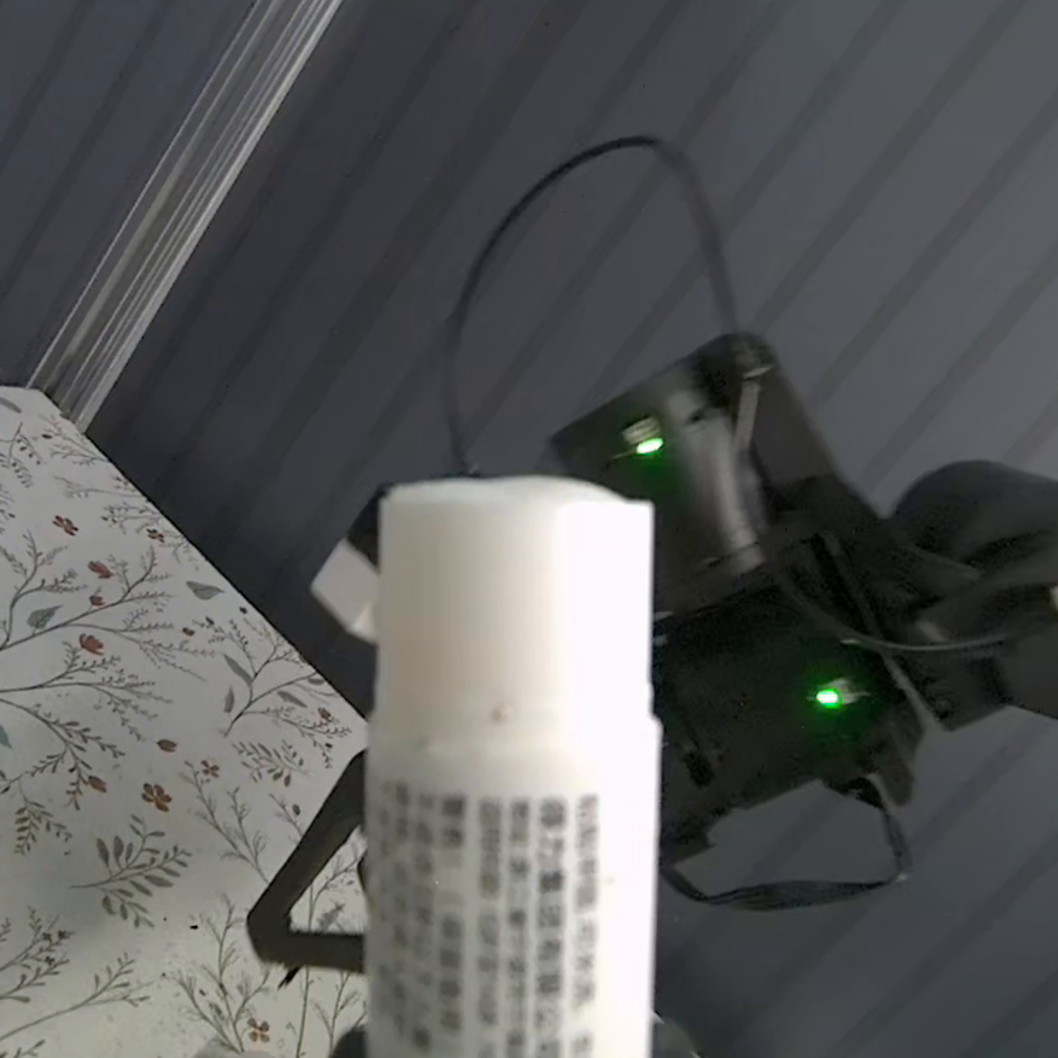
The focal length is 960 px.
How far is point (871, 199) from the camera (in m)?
0.600
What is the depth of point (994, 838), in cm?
60.5
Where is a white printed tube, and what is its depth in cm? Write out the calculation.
Position in the image: (513, 720)
Opposite edges: (366, 931), (654, 936)
Apparent size = sqrt((654 - 366)**2 + (936 - 931)**2) = 288 px
Physical size ~ 2.3 cm
Distance from the camera = focal length * physical size / apparent size = 960 * 2.3 / 288 = 7.7 cm
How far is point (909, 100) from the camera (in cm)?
58.9
